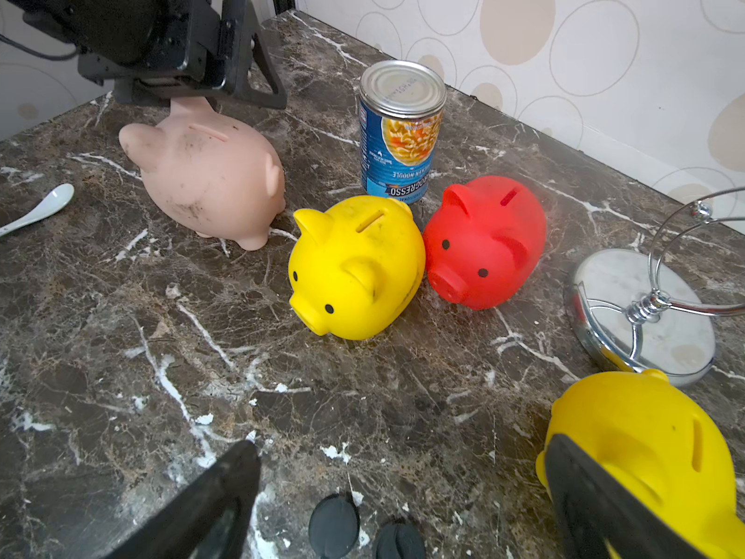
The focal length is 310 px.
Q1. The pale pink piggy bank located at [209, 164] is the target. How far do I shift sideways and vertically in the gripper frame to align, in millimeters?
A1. 156mm to the left; 52mm up

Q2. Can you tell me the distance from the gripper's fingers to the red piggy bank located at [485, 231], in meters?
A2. 0.180m

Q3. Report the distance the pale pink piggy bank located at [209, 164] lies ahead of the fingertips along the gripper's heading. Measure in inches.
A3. 7.8in

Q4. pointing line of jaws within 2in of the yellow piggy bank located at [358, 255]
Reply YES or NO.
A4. YES

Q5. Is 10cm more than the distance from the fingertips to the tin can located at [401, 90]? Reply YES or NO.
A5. NO

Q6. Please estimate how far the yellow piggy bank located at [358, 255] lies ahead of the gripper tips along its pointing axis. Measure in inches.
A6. 5.4in

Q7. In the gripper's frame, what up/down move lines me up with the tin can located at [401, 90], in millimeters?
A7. 104mm up

